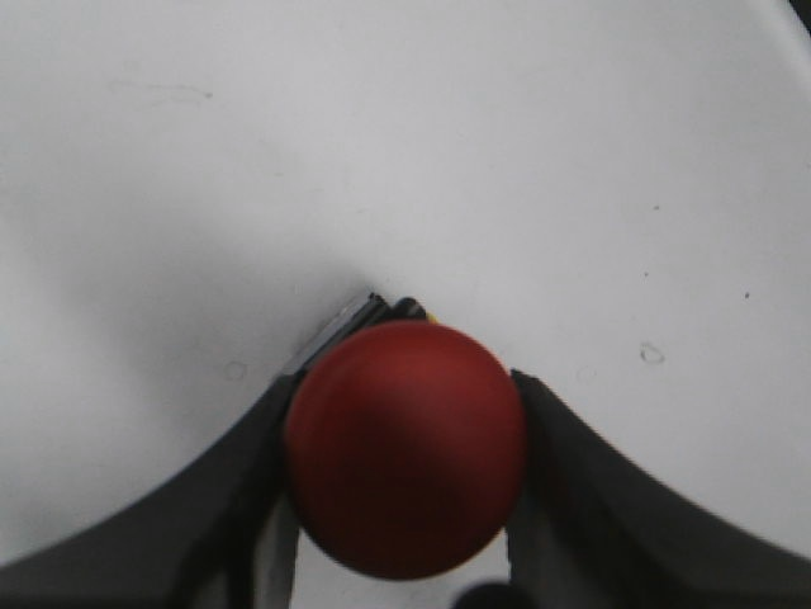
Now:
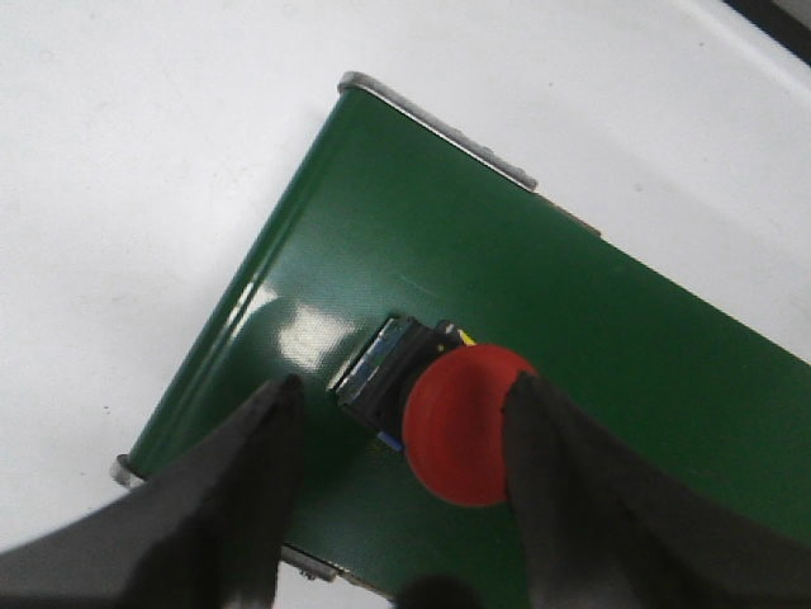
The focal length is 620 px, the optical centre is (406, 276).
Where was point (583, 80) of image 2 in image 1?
out of view
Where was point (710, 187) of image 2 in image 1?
out of view
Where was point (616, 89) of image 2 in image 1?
out of view
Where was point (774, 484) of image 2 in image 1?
out of view
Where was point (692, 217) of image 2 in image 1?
out of view
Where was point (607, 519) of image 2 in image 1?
on the gripper
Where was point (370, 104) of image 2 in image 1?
out of view
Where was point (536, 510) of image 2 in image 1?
on the gripper
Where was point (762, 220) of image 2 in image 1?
out of view
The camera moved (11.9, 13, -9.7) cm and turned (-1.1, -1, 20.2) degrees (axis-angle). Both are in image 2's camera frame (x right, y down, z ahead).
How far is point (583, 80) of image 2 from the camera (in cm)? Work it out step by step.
In image 1: out of view, so can't triangulate
Depth by eye ≈ 31.7 cm
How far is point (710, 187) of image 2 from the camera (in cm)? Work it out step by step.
In image 1: out of view, so can't triangulate
Depth by eye ≈ 32.9 cm
